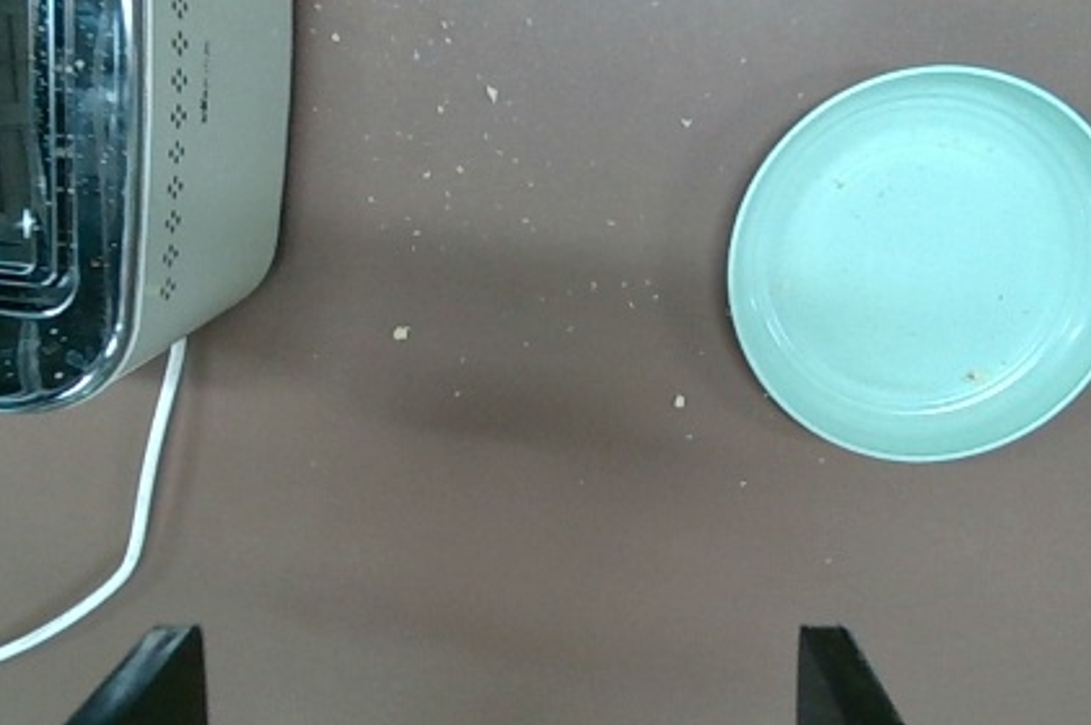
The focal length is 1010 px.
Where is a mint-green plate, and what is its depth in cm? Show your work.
Location: (931, 267)
Edge pixels: (932, 68), (932, 459)
Apparent size = 459 - 68 = 391 px
Physical size ≈ 19.9 cm
Distance from the camera = focal length · physical size / apparent size = 1010 · 19.9 / 391 = 51.4 cm
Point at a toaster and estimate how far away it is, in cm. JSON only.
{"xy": [9, 3], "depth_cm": 37.1}
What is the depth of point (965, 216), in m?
0.502
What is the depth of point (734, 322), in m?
0.523
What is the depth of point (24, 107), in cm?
38.2
